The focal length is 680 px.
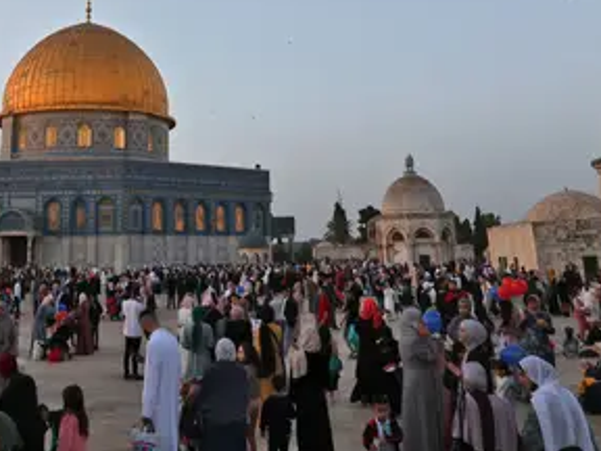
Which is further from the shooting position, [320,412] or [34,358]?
[34,358]

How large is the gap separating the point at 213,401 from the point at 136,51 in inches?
1737

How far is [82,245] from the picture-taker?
38758mm

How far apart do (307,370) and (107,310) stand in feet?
50.5

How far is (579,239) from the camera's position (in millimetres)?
26300

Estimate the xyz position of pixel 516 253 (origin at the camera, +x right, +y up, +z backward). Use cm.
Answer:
(810, -99, -2834)

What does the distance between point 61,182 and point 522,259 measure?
25920mm

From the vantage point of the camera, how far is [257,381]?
692cm

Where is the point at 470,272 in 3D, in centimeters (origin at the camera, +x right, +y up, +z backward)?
(567, -155, -2521)

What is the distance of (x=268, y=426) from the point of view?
6.13 m

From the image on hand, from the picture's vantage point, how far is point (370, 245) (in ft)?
152

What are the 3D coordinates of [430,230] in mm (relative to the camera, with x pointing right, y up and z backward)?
(6979, -169, -40227)

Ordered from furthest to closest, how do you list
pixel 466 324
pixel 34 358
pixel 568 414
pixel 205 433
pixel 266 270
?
pixel 266 270
pixel 34 358
pixel 466 324
pixel 205 433
pixel 568 414

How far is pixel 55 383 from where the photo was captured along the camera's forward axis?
10.5m

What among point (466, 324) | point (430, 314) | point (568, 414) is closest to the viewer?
point (568, 414)

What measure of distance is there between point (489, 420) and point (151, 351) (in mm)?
2505

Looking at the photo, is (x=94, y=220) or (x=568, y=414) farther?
(x=94, y=220)

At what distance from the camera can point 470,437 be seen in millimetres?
4281

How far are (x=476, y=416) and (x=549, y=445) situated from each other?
403 millimetres

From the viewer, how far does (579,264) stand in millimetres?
25729

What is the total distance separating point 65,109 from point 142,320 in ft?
130

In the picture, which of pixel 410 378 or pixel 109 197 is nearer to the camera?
pixel 410 378

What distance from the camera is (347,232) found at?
74573mm
